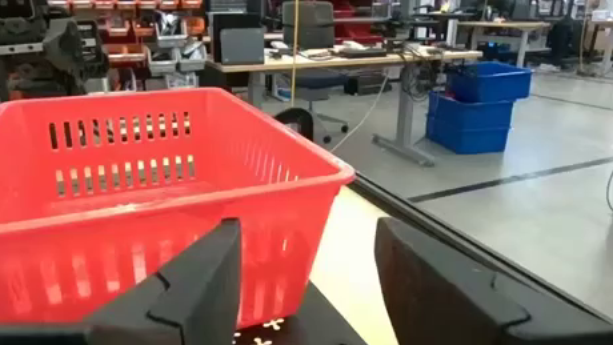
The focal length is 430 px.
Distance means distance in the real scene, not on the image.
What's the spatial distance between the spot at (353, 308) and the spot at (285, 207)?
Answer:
Roughly 0.8 feet
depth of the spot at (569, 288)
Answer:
Roughly 6.3 feet
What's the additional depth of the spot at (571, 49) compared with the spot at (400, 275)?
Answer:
Roughly 19.0 feet
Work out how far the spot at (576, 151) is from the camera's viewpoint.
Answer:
Roughly 11.7 feet
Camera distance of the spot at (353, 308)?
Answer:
Roughly 1.2 feet
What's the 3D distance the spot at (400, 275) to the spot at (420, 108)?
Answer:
Roughly 13.9 feet
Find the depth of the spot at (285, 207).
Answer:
Roughly 0.5 feet
